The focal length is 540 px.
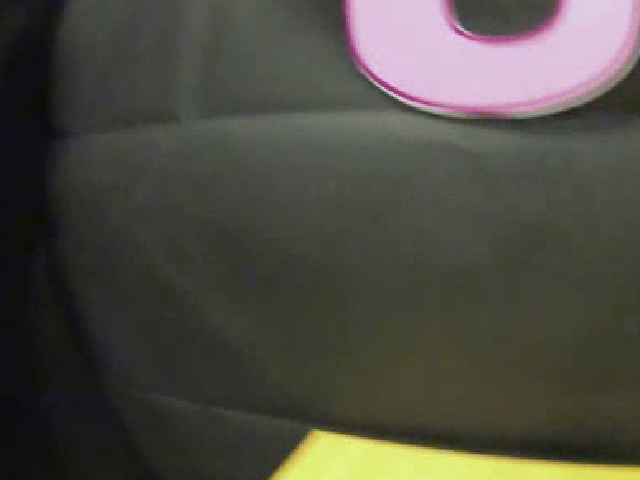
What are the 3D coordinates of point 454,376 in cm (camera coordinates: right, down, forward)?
(12.0, 14.3, 45.2)

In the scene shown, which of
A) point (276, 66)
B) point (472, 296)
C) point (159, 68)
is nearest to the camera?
point (472, 296)

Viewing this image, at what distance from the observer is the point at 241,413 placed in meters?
0.58

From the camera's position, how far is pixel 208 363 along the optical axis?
0.58 metres

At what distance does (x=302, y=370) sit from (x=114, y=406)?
0.36 meters

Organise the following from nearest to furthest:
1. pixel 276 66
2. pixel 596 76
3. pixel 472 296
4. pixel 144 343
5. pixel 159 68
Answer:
1. pixel 596 76
2. pixel 472 296
3. pixel 276 66
4. pixel 159 68
5. pixel 144 343

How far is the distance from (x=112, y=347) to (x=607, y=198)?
619 millimetres

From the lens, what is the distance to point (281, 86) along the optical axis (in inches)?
19.11

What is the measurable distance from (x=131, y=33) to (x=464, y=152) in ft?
1.45

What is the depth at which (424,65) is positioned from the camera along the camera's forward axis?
421 mm

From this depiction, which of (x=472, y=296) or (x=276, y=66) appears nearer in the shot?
(x=472, y=296)

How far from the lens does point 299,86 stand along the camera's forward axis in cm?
47.7

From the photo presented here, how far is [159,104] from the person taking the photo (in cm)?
55.2

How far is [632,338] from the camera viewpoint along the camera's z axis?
1.223ft

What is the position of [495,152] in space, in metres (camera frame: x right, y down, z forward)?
(0.138, -0.082, 0.398)

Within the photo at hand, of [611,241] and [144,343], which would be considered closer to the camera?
[611,241]

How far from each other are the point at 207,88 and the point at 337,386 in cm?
37.2

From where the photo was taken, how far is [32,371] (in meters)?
0.64

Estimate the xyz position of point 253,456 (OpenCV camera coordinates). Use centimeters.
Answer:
(-9.5, 29.0, 58.6)

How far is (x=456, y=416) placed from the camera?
0.46 metres

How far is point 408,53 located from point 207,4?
255 mm

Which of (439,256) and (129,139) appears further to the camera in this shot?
(129,139)

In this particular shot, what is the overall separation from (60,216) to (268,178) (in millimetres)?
346
